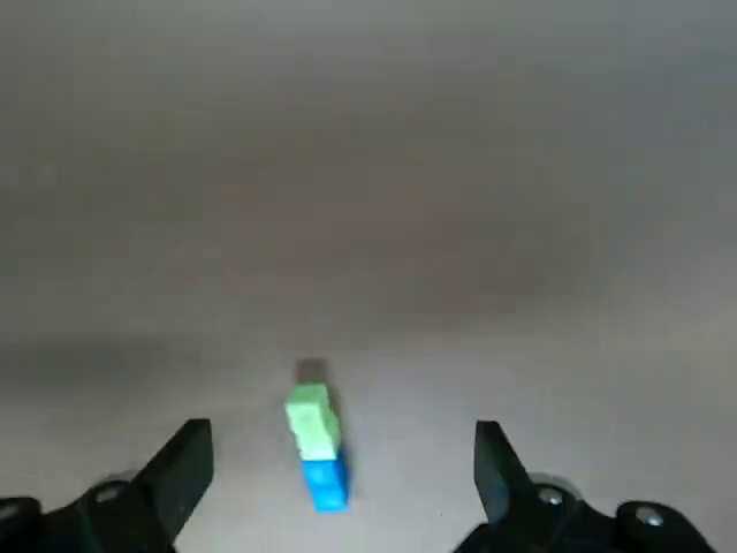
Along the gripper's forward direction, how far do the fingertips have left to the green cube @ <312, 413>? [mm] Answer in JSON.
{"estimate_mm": 94}
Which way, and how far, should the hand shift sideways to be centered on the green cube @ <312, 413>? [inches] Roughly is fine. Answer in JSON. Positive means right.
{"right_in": -1}
